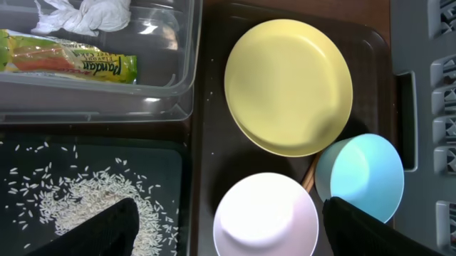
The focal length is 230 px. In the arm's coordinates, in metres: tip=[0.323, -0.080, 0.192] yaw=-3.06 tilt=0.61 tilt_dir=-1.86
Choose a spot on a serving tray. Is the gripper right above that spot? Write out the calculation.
Serving tray: at (214, 142)
Going straight down, the gripper lands at: (188, 171)
Gap right in the picture: about 0.031 m
Gap up in the picture: about 0.037 m
Picture right, in the arm's axes = (cos(yaw), sin(yaw)) = (cos(-3.06), sin(-3.06)) = (-0.997, -0.082)
Picture up, in the arm's axes = (-sin(yaw), cos(yaw)) = (0.082, -0.997)
Move = gap right * picture right + gap up * picture up = 0.031 * (-0.997, -0.082) + 0.037 * (0.082, -0.997) = (-0.028, -0.039) m
Target = tip + move = (0.323, -0.080) + (-0.028, -0.039) = (0.295, -0.119) m
Length of the move = sqrt((-0.028)^2 + (-0.039)^2) = 0.048 m
Lined up (within 0.02 m)? 0.048 >= 0.02, so no
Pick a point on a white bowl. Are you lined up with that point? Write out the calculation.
White bowl: at (265, 217)
Going straight down, the gripper lands at: (188, 171)
Gap right in the picture: about 0.099 m
Gap up in the picture: about -0.059 m
Picture right, in the arm's axes = (cos(yaw), sin(yaw)) = (cos(-3.06), sin(-3.06)) = (-0.997, -0.082)
Picture up, in the arm's axes = (-sin(yaw), cos(yaw)) = (0.082, -0.997)
Move = gap right * picture right + gap up * picture up = 0.099 * (-0.997, -0.082) + (-0.059) * (0.082, -0.997) = (-0.104, 0.051) m
Target = tip + move = (0.323, -0.080) + (-0.104, 0.051) = (0.219, -0.029) m
Length of the move = sqrt((-0.104)^2 + 0.051^2) = 0.116 m
Lined up (within 0.02 m)? 0.116 >= 0.02, so no
